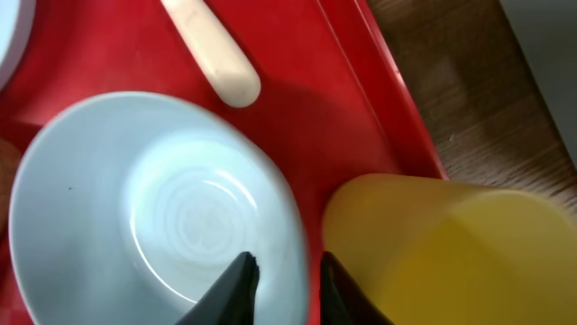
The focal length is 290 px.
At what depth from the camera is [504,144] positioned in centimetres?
16.9

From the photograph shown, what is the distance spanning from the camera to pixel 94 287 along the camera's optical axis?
0.401 ft

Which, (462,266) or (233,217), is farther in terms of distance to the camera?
(233,217)

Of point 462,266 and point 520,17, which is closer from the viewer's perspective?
point 462,266

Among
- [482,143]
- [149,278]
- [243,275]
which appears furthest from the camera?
[482,143]

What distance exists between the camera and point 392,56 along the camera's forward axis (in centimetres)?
15.5

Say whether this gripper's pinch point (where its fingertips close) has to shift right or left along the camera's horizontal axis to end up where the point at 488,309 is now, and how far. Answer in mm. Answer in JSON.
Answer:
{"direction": "right", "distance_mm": 76}

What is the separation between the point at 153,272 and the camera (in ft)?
0.456

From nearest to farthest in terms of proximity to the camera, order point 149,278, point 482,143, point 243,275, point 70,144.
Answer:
point 243,275 → point 70,144 → point 149,278 → point 482,143

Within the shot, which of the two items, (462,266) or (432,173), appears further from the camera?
(432,173)

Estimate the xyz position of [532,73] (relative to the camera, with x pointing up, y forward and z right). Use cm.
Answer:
(5.1, 16.5, 13.9)

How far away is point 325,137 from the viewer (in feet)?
0.516

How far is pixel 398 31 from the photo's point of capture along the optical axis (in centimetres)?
15.4

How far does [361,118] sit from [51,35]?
0.157 metres

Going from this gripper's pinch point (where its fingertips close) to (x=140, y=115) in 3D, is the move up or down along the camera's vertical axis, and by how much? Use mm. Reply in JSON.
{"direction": "up", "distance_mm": 53}

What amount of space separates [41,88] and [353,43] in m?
0.155

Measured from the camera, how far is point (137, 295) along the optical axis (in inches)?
5.24

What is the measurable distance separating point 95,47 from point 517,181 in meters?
0.242

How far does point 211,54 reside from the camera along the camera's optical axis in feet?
0.462

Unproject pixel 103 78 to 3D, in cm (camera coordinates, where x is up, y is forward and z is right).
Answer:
(4.2, 14.3, -9.1)

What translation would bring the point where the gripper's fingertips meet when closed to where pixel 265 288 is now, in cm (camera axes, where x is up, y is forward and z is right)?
(-2.4, 3.9, -1.0)

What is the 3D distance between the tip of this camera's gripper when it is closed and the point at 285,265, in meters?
0.039

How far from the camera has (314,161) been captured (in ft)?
0.521

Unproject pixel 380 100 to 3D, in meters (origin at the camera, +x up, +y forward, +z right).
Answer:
(0.033, 0.152, 0.048)

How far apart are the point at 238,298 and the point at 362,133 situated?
116mm

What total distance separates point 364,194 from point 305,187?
0.039 metres

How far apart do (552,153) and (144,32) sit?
23.8 centimetres
